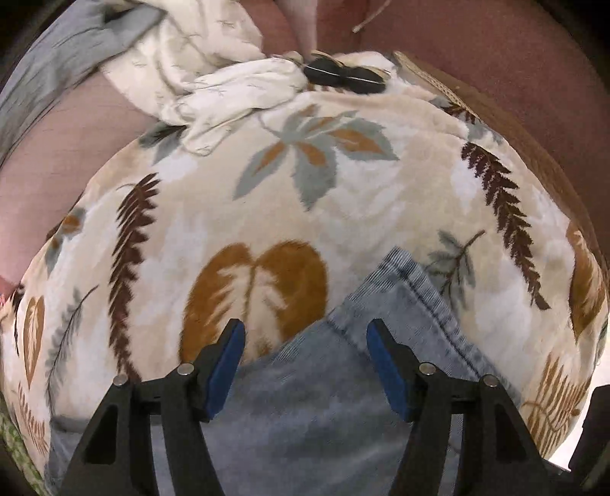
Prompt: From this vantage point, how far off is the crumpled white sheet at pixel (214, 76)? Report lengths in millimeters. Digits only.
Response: 200

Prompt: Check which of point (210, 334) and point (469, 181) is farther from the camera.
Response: point (469, 181)

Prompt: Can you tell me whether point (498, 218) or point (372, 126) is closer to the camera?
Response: point (498, 218)

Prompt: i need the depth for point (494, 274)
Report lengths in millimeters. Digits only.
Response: 157

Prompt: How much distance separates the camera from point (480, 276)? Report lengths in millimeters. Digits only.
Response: 158

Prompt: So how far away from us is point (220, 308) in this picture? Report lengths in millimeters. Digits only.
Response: 164

